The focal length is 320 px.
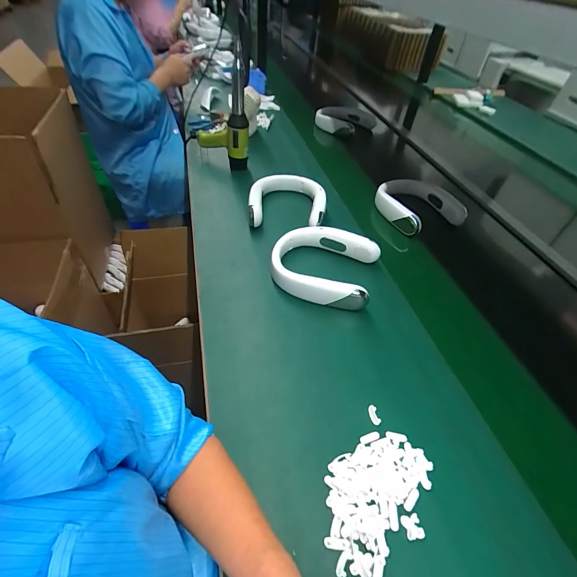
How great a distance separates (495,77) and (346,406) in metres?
1.492

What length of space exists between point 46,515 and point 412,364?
1.587 feet

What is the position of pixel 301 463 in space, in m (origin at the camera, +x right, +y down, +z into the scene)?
(0.017, 0.229, 0.421)

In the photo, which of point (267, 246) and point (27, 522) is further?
point (267, 246)

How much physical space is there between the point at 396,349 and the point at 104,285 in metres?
0.976

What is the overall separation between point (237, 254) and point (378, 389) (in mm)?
372

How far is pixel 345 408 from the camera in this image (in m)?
0.471

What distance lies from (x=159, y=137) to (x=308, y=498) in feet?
3.284

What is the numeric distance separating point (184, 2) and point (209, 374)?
954 mm

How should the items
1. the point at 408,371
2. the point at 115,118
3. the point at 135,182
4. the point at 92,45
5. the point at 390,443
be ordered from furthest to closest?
the point at 135,182, the point at 115,118, the point at 92,45, the point at 408,371, the point at 390,443

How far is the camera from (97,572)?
199 millimetres

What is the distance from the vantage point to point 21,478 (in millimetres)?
158

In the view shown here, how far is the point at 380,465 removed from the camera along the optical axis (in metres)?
0.422

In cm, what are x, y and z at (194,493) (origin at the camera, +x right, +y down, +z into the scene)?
(-9.3, 20.3, 31.8)

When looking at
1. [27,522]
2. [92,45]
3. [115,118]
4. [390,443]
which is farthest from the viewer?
[115,118]

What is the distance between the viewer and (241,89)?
0.774m

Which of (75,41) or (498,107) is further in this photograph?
(498,107)

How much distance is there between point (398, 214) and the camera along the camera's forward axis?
0.755m

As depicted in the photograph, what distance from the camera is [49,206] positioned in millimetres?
774

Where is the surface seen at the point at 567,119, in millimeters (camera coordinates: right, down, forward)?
(991, -599, 1141)

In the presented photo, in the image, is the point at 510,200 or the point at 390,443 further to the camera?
the point at 510,200

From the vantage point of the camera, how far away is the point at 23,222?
2.586 ft

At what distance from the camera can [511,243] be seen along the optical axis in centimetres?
153.9
